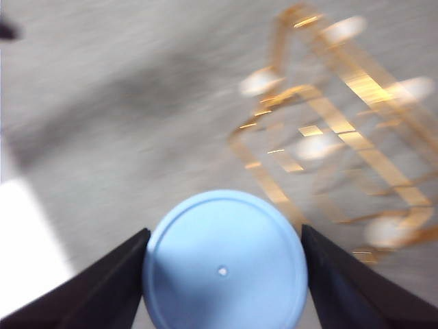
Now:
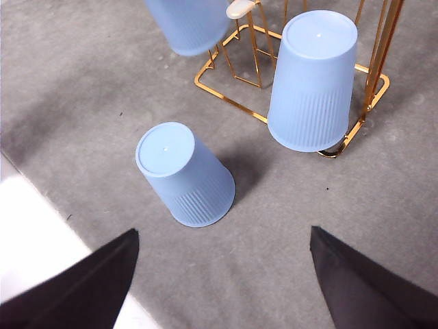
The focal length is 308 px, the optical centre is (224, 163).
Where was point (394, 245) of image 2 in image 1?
out of view
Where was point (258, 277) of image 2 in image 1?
out of view
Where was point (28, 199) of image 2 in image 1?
[28, 221]
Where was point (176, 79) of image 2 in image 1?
[209, 130]
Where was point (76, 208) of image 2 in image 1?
[79, 250]
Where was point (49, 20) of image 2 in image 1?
out of view
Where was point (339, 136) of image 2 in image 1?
hidden
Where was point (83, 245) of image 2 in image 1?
hidden
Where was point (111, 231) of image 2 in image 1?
hidden
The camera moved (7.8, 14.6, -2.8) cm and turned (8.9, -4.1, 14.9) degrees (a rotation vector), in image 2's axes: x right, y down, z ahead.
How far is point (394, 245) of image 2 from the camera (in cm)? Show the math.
Same point in image 1: out of view, so can't triangulate
Estimated depth ≈ 29.2 cm
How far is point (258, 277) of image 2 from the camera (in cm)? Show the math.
Same point in image 1: out of view, so can't triangulate
Estimated depth ≈ 30.7 cm
